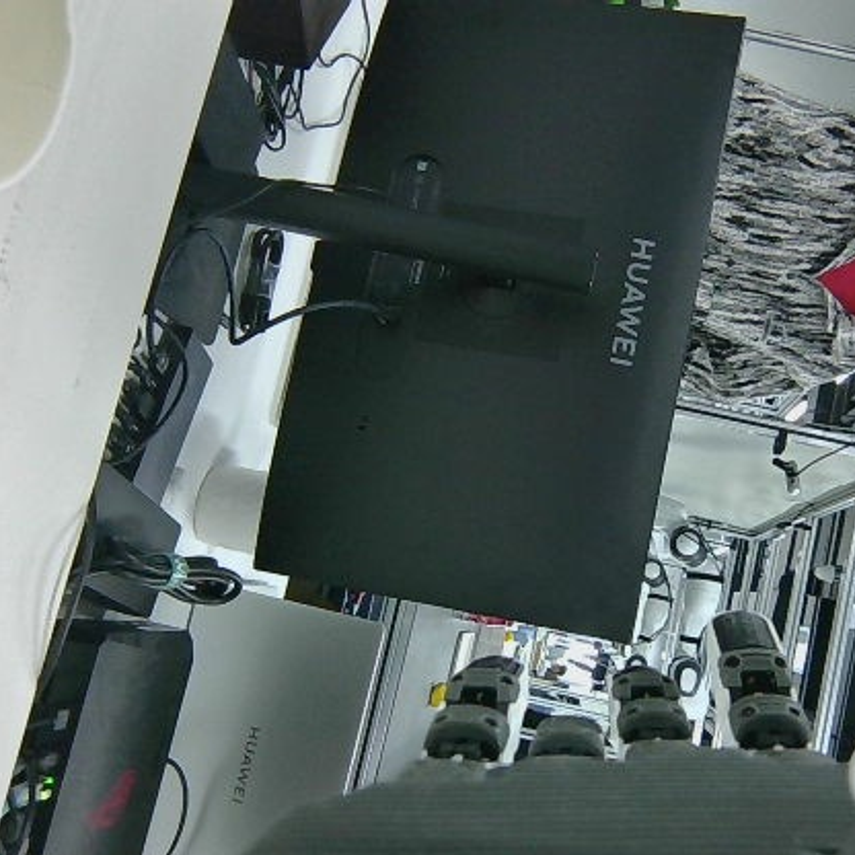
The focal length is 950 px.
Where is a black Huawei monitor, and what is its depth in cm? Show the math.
Position in the image: (471, 453)
Endpoints: (314, 261), (688, 331)
Span in pixels = sqrt((688 - 314)^2 + (331 - 261)^2) = 380 px
Physical span ≈ 31.9 cm
Distance = focal length * physical span / span in pixels = 950 * 31.9 / 380 = 79.8 cm
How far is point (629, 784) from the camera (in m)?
0.128
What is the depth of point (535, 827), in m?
0.117
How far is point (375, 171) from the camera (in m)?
0.806
